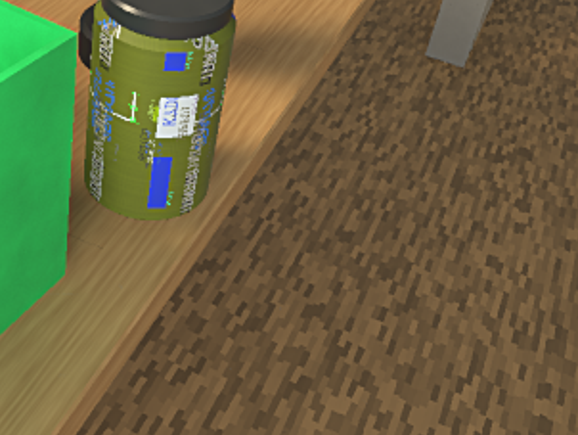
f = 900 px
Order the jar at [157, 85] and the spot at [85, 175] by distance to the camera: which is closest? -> the jar at [157, 85]
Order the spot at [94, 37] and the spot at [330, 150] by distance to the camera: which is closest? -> the spot at [94, 37]
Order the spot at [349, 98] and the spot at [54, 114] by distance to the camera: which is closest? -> the spot at [54, 114]
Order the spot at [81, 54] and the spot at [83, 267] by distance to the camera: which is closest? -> the spot at [83, 267]
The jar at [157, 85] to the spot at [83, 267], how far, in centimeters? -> approximately 12.3 centimeters
